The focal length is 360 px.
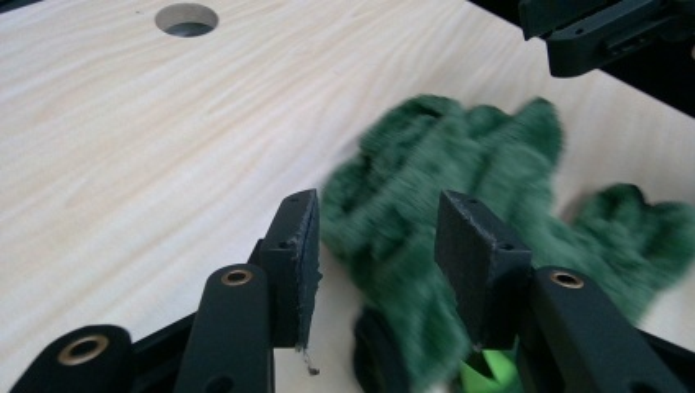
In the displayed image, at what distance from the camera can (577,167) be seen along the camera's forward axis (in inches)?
10.88

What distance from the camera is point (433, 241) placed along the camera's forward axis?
0.15m

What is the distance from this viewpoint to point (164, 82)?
255mm

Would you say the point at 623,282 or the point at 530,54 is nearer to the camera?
the point at 623,282

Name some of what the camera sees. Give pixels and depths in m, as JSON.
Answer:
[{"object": "cloth", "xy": [458, 154], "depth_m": 0.169}]

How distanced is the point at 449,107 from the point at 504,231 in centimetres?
12.3

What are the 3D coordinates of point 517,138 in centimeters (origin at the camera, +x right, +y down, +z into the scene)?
(8.5, -2.9, 17.7)

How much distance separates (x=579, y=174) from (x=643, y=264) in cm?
9.6

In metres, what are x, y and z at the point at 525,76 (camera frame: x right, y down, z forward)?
(0.167, -0.114, 0.333)

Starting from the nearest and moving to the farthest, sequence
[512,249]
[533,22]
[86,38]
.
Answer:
[512,249] → [533,22] → [86,38]

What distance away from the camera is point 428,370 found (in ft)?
0.46

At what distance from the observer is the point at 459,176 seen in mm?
165

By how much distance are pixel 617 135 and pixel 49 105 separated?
433mm

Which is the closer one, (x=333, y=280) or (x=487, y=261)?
(x=487, y=261)

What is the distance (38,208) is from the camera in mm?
190

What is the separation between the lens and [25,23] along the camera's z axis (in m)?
0.27

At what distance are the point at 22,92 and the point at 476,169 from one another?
285 millimetres

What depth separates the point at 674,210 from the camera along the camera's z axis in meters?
0.21
